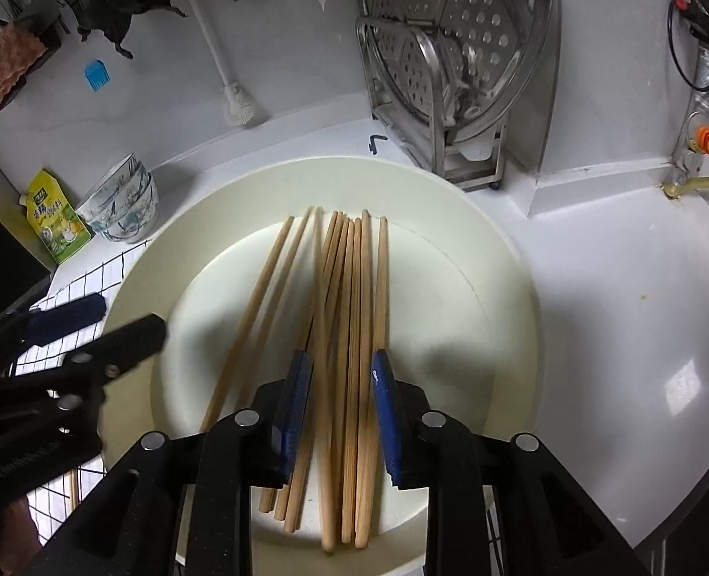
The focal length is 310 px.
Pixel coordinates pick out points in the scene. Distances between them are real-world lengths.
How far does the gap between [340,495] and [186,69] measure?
1.628 ft

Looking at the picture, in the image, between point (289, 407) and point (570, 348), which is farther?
point (570, 348)

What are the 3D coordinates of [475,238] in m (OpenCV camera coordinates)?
(0.079, -0.032, 0.189)

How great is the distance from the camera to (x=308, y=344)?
0.21m

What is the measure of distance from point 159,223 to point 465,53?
0.43 meters

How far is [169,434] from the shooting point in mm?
184

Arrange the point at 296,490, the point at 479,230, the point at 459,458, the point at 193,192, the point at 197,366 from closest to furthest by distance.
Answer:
1. the point at 459,458
2. the point at 296,490
3. the point at 479,230
4. the point at 197,366
5. the point at 193,192

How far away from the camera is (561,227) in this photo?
255 mm

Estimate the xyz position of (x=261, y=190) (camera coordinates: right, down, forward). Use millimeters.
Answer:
(-80, -86, 251)

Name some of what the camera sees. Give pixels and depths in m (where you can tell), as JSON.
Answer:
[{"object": "white worktop", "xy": [613, 275]}, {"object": "cream basin", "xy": [493, 233], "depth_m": 0.169}]

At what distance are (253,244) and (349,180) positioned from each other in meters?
0.10

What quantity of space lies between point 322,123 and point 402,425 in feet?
1.47

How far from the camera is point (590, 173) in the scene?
23.9cm

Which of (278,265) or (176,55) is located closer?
(278,265)

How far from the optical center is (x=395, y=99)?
308mm

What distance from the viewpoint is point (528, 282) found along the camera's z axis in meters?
0.14

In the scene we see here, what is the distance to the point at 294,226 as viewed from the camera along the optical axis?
27.3cm

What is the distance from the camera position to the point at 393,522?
0.14 metres
